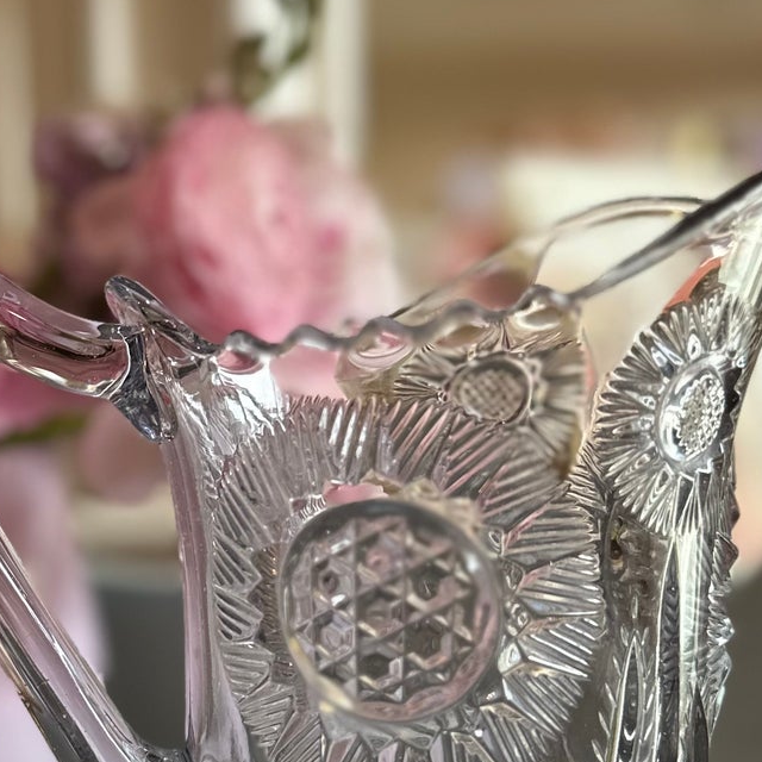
### Tell me the distance from the camera to the glass pitcher handle. [meters] A rough figure will do.
The glass pitcher handle sits about 0.37 meters away.

### Looking at the diamond cut glass medallion at (387,607), how wide is it in meters? A rough figure will do.
Probably around 0.03 meters.

